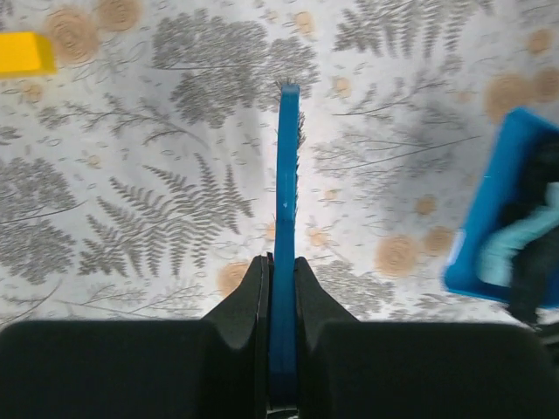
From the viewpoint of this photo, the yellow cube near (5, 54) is 26.4 centimeters away.
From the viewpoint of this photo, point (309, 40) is 30.6 centimeters away.
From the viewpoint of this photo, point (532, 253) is 24.3 centimeters away.
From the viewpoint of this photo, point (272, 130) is 31.7 centimeters away.
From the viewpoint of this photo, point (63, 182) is 30.8 centimeters away.
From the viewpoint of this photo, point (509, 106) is 33.3 centimeters away.
